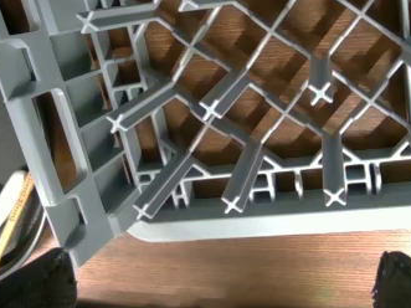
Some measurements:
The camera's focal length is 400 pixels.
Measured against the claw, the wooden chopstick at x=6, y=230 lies left.
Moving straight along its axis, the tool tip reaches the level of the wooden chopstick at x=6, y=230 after 21.3 cm.
